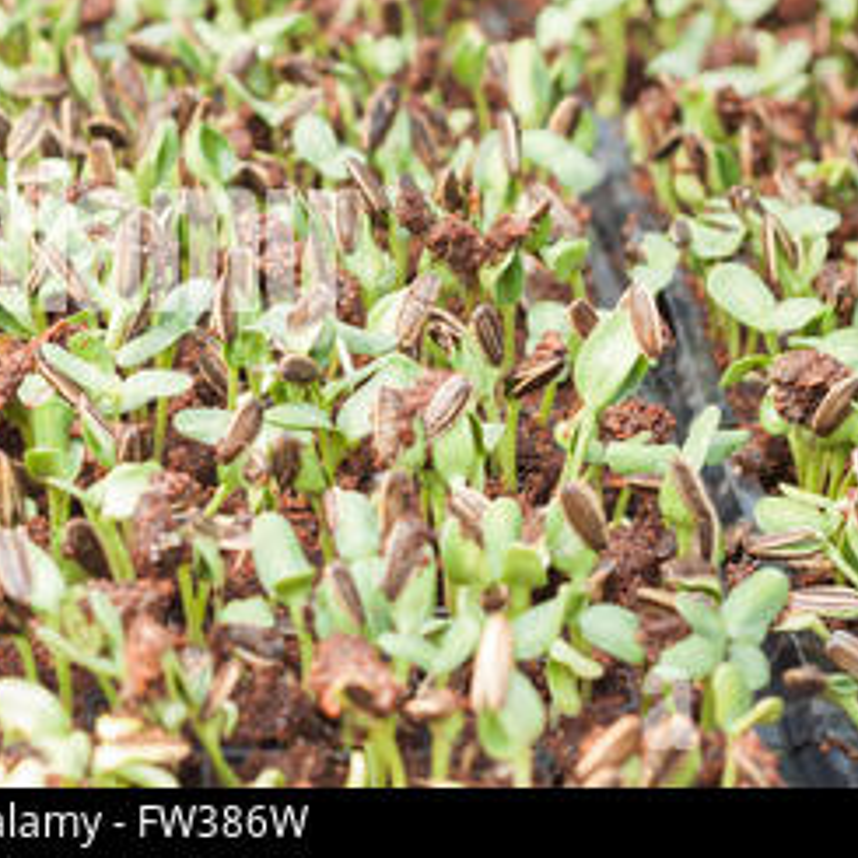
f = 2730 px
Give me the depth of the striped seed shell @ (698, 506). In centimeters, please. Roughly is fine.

38cm

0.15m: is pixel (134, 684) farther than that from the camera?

Yes

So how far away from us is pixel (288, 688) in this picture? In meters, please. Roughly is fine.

0.37m

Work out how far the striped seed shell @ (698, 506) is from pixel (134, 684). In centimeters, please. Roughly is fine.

8cm

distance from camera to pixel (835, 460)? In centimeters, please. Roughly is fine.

41cm

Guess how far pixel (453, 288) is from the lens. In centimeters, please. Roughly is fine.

44cm

